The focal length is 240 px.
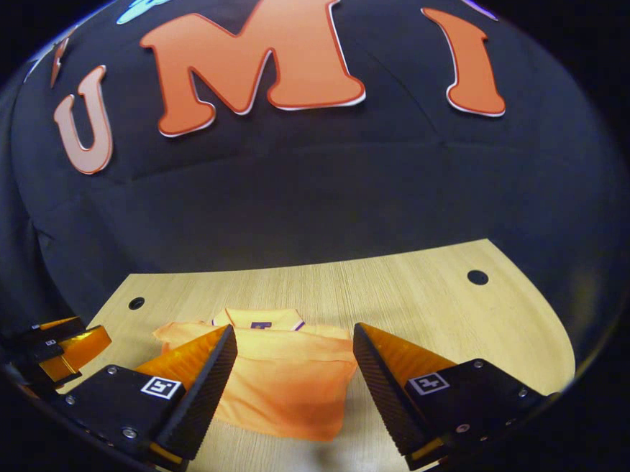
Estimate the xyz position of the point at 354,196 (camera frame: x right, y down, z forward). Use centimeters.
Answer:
(7.5, -8.4, 42.7)

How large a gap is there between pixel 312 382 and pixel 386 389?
0.245 metres

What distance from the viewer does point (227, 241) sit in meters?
0.485

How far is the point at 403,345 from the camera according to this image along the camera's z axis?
11.1 cm

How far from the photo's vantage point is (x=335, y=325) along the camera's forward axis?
36.5 centimetres

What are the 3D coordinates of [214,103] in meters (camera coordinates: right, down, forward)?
(-0.152, -0.241, 0.286)

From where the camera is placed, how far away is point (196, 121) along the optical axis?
11.90 inches

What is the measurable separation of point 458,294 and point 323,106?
45.0 cm

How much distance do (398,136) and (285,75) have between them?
0.214m

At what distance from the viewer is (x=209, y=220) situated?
17.57 inches

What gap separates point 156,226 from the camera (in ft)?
1.472

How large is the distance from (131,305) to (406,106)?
763mm

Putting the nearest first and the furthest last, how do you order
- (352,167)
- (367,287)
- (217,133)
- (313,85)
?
(313,85) < (217,133) < (352,167) < (367,287)

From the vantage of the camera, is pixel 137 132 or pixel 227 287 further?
pixel 227 287

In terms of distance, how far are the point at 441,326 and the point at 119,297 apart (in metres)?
0.762

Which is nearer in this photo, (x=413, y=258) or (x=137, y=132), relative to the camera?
(x=137, y=132)

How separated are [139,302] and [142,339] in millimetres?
149

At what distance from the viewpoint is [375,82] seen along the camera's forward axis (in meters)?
0.279

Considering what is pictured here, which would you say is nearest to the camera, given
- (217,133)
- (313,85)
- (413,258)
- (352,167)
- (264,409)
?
(264,409)

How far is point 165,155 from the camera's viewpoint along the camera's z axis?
1.112 ft

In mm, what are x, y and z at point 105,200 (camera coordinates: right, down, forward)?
(-501, -98, 383)

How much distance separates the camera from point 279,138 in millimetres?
343

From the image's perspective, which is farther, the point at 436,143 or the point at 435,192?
the point at 435,192
